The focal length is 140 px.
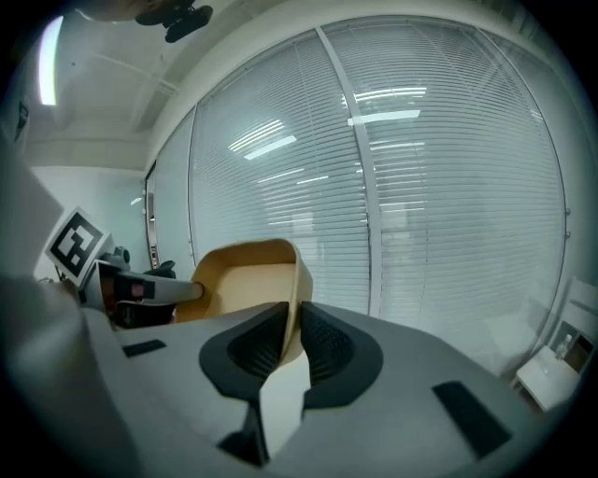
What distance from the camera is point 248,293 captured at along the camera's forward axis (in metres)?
0.155

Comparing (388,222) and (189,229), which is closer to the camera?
(388,222)

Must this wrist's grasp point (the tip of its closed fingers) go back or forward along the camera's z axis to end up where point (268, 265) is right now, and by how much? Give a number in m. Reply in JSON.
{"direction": "forward", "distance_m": 0.053}

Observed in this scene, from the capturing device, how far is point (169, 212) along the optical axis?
3.282 feet

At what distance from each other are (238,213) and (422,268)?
740 mm

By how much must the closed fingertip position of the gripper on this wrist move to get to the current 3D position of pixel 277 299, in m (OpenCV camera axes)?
(-0.016, 0.014, 0.035)

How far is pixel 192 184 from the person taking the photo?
0.791 metres

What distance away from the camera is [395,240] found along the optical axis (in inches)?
14.68

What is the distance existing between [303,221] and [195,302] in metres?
0.396

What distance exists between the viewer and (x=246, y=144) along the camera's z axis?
22.49 inches

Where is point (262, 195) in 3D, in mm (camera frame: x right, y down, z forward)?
(-153, -168, 555)

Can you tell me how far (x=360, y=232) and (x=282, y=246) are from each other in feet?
1.122

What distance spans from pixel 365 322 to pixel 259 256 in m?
0.125

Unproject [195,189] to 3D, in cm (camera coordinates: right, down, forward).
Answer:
(-67.9, -30.5, 77.7)

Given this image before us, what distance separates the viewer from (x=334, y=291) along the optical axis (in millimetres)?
469

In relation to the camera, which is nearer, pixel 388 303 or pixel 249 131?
pixel 388 303

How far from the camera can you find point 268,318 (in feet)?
0.259

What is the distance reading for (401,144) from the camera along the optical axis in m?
0.329

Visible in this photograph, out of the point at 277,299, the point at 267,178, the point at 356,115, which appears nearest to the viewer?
the point at 277,299

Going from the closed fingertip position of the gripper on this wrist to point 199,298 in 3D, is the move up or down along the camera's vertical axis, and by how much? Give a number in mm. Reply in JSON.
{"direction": "down", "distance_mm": 27}

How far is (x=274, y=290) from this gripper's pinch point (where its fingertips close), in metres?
0.045

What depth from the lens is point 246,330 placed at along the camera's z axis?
6.1 centimetres

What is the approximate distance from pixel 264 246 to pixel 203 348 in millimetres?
114

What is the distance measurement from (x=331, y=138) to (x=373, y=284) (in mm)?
500

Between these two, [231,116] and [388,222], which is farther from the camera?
[231,116]

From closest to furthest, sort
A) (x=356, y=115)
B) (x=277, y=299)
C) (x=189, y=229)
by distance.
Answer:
(x=277, y=299)
(x=356, y=115)
(x=189, y=229)

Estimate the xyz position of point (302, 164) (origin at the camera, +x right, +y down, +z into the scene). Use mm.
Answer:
(9, -257, 472)
